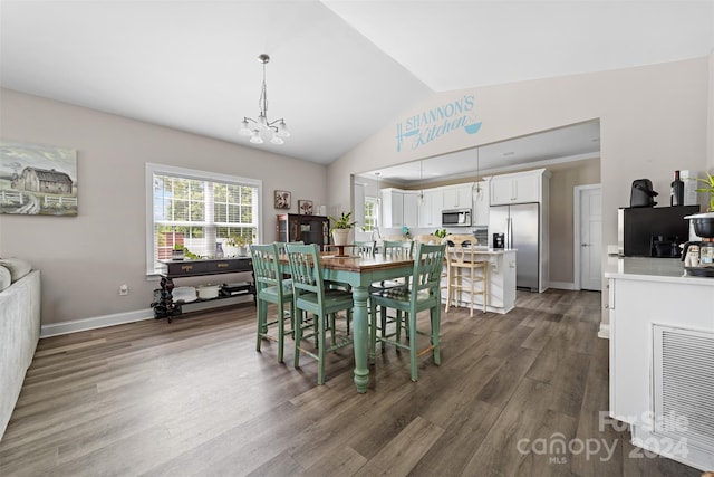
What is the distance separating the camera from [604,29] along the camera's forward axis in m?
2.38

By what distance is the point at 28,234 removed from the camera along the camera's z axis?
3.02 metres

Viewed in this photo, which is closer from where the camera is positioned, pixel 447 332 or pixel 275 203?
pixel 447 332

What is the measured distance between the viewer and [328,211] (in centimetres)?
584

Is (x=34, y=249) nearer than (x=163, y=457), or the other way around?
(x=163, y=457)

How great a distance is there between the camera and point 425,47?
2949mm

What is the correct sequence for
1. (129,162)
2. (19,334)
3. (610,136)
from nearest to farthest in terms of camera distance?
1. (19,334)
2. (610,136)
3. (129,162)

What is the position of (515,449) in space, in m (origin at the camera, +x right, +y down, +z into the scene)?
(0.79, 1.05, 1.43)

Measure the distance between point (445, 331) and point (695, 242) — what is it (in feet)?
7.08

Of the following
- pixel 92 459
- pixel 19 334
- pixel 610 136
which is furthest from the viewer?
pixel 610 136

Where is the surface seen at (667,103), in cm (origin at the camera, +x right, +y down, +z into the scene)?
(286, -124, 263)

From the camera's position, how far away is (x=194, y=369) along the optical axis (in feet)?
7.59

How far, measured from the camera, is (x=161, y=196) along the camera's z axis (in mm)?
3939

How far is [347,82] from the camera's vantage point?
11.7 ft

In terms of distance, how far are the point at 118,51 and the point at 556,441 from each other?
4.45 meters

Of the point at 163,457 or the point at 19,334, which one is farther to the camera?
the point at 19,334

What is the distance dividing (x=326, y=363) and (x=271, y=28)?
10.1 ft

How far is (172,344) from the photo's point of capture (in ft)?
9.39

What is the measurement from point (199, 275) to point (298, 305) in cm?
220

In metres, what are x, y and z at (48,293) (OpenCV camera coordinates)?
(-3.39, 0.60, 3.14)

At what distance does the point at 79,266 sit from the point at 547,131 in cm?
563

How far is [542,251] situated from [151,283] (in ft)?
21.4

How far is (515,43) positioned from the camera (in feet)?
8.89
